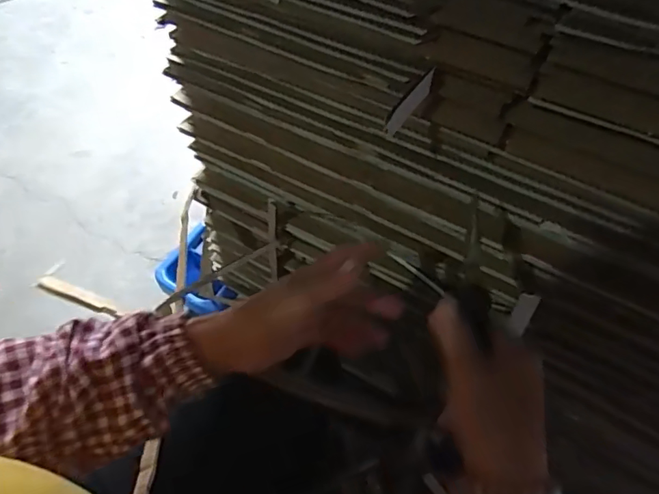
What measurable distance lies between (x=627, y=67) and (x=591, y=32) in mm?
34

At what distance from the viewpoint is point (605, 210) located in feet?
1.231

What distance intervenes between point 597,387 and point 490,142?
0.313m

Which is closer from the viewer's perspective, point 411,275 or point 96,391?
point 96,391

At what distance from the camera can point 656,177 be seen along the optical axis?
13.66 inches

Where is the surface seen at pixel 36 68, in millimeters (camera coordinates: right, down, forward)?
(-846, -515, 1416)

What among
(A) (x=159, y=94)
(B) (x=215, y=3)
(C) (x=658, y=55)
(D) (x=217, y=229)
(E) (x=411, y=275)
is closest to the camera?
(C) (x=658, y=55)

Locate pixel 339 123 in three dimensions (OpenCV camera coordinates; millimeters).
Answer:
(9, -113, 449)

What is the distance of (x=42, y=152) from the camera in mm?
1220

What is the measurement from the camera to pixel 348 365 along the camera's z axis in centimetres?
53.6

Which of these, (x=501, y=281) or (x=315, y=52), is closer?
(x=315, y=52)

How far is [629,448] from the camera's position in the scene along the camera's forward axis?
56.3cm

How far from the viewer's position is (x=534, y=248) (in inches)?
16.56

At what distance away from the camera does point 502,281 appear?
0.473m

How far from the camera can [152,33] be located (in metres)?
1.475

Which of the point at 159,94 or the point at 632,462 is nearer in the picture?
the point at 632,462

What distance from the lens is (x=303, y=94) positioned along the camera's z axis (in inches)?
17.81

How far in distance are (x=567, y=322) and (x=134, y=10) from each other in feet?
5.245

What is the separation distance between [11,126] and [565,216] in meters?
1.347

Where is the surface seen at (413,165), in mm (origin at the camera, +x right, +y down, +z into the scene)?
(74, -72, 432)

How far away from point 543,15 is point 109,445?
0.406 metres

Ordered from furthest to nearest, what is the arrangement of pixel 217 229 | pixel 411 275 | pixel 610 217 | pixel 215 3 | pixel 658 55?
pixel 217 229, pixel 411 275, pixel 215 3, pixel 610 217, pixel 658 55

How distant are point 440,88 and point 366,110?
0.228 ft
